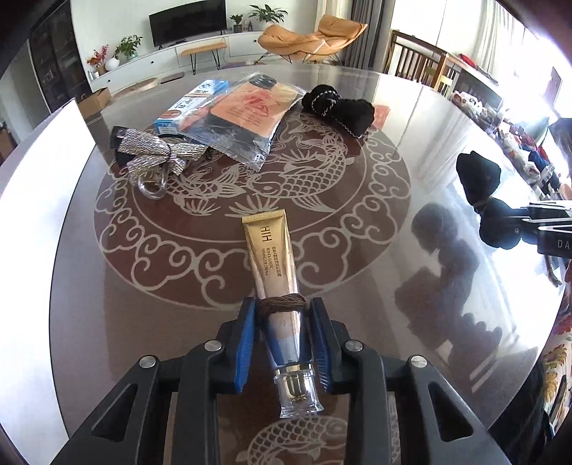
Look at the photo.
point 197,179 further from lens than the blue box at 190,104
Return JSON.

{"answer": false}

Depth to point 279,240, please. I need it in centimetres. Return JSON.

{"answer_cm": 14.3}

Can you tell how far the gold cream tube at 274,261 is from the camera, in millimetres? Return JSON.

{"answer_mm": 135}

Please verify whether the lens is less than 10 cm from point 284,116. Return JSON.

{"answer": false}

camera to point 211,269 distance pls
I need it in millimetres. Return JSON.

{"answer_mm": 150}

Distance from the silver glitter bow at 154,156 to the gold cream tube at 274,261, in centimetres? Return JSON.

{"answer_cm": 12.9}

